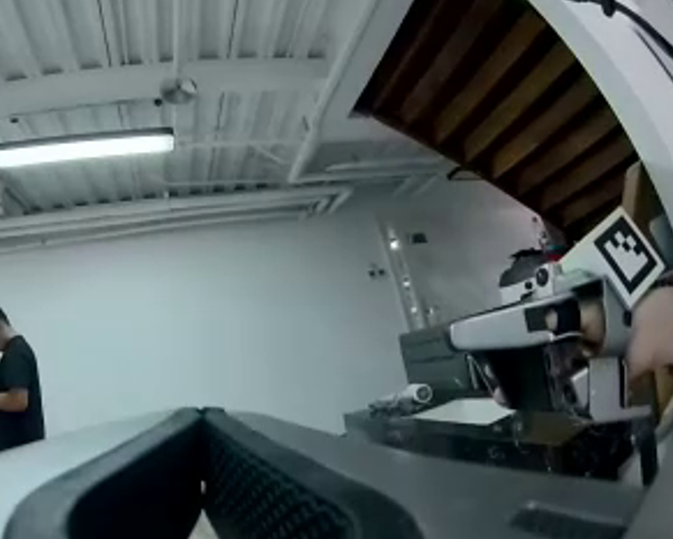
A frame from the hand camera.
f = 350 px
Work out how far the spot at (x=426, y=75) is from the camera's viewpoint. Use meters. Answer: 2.323 m
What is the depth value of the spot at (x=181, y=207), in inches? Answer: 105.3 in
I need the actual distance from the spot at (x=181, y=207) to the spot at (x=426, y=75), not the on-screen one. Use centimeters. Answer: 212.2 cm
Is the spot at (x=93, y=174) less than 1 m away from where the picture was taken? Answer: No
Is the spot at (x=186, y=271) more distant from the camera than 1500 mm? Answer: Yes
